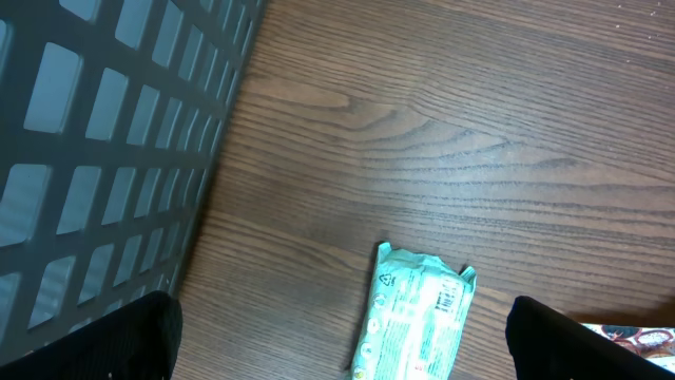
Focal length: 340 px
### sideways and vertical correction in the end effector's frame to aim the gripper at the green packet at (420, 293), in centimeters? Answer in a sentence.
The alignment correction needed for the green packet at (420, 293) in the gripper's own frame is 6 centimeters right and 11 centimeters down.

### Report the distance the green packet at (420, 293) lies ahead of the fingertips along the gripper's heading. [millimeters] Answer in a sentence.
Counting only the direction the gripper points, the green packet at (420, 293) is ahead of the jaw tips by 127 millimeters.

